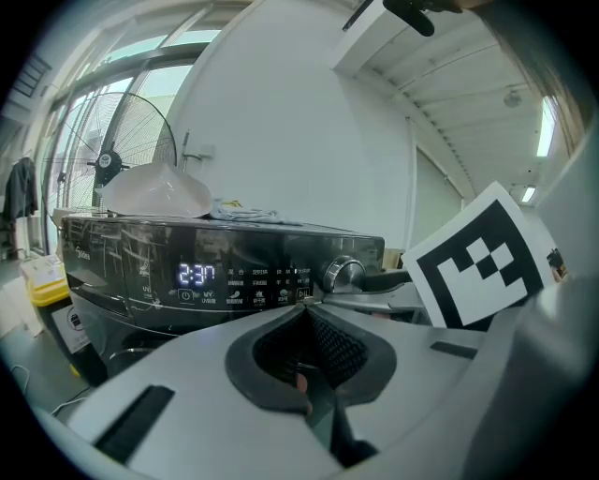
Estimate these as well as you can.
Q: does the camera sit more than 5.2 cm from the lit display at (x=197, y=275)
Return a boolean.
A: true
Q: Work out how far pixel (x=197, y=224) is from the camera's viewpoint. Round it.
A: 12 cm
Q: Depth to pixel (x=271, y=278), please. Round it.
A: 15 cm
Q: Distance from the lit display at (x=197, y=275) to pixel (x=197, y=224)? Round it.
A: 5 cm
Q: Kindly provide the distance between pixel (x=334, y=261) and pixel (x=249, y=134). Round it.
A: 95 cm
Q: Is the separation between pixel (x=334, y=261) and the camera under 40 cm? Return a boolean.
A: true
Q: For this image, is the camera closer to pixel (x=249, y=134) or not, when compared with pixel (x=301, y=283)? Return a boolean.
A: false
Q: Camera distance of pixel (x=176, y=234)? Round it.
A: 11 cm
